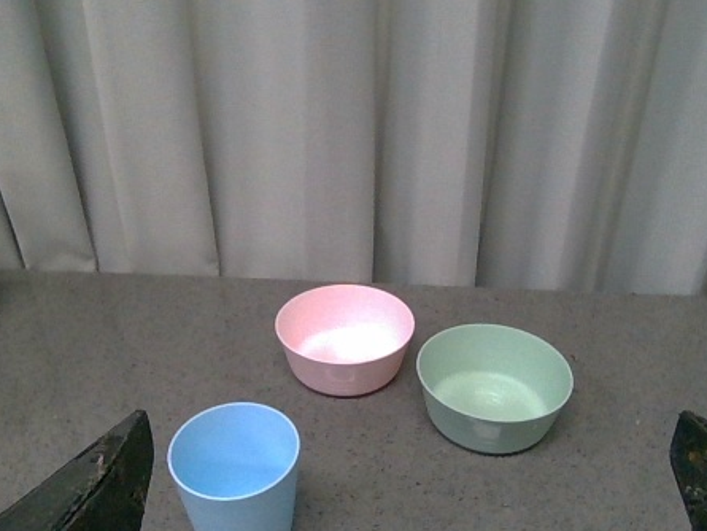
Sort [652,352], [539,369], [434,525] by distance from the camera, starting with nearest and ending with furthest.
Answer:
[434,525] < [539,369] < [652,352]

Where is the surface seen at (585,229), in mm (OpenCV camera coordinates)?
(247, -38, 675)

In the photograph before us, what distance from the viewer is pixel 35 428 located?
492 millimetres

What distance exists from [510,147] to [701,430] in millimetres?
586

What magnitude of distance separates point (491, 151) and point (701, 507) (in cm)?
57.8

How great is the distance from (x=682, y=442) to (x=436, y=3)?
1.736 ft

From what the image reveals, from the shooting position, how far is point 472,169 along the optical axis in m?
0.626

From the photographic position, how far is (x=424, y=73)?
59.6 cm

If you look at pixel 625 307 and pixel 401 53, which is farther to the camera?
pixel 625 307

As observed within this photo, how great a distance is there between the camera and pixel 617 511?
42.3cm

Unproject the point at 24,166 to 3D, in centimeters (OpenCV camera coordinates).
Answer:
(-32.9, -9.9, 63.0)

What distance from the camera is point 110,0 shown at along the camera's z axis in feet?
1.771

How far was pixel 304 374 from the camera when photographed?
0.523 meters

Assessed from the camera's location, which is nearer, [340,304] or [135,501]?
[135,501]

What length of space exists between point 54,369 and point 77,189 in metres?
0.207

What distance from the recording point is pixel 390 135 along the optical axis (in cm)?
64.3

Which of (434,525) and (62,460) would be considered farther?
(62,460)

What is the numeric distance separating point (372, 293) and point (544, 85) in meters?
0.262

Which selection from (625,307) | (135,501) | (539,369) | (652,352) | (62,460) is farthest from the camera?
(625,307)

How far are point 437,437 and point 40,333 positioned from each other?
1.290ft

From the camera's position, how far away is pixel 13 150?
2.028ft

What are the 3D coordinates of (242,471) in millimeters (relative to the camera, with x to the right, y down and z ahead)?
(-73, 135, 409)

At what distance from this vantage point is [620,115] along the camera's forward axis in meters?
0.627
